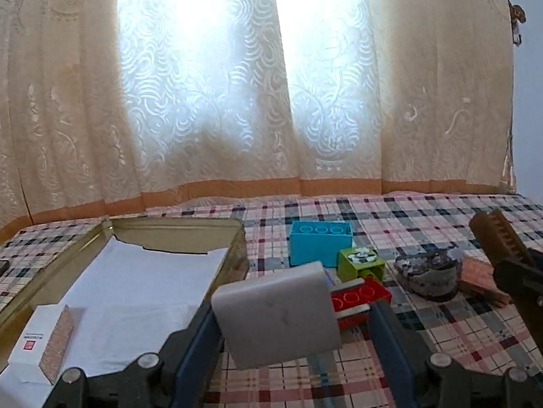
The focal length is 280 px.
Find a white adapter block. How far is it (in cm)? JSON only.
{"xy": [277, 316], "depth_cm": 10.5}
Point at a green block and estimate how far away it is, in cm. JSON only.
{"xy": [360, 263], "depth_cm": 25.1}
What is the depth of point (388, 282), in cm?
27.2
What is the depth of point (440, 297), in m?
0.236
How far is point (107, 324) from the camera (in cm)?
20.6
